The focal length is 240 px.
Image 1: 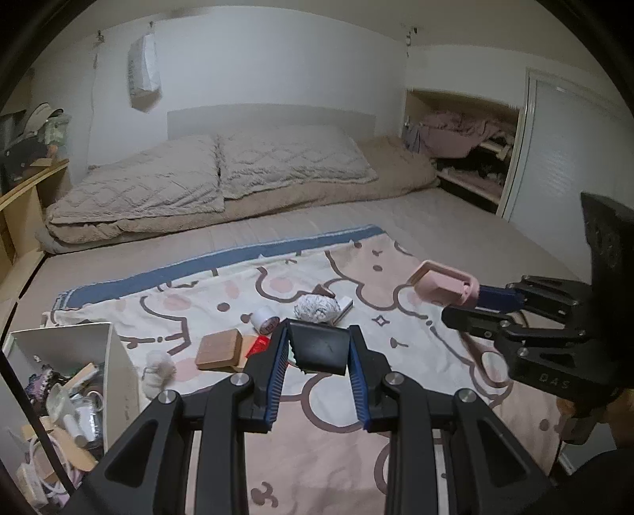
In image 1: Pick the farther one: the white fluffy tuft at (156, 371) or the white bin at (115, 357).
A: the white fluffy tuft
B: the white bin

A

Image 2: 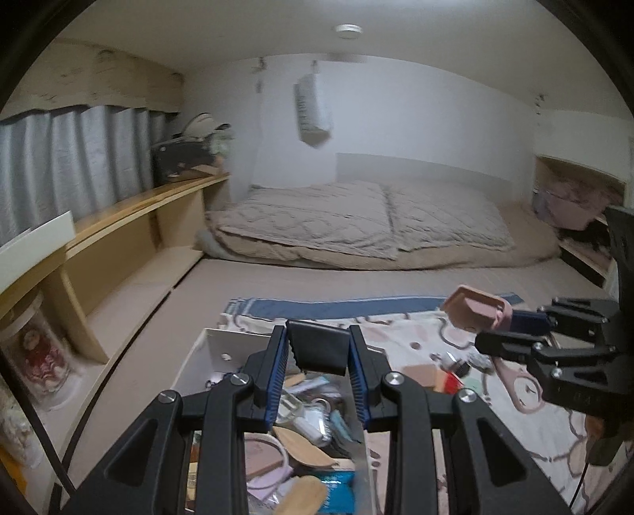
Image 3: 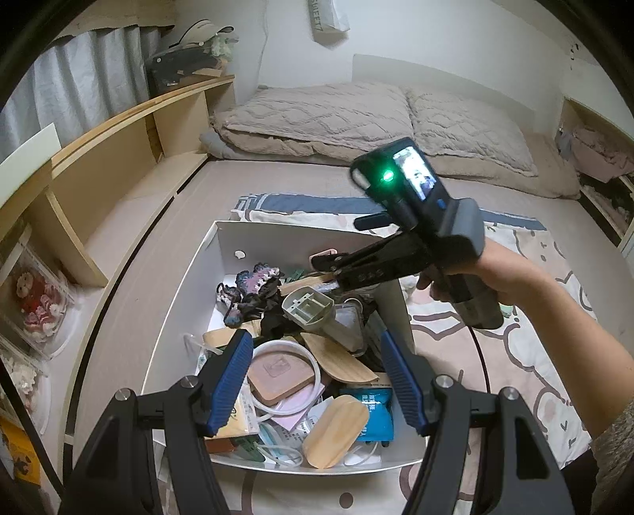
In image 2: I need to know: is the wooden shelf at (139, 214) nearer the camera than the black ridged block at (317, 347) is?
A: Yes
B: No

B

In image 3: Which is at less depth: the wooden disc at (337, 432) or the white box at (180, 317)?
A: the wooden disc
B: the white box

A

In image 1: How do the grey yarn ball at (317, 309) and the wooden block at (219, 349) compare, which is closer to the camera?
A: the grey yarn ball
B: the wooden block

B

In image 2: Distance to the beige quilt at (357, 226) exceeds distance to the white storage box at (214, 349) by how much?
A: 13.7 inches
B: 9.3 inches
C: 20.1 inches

C

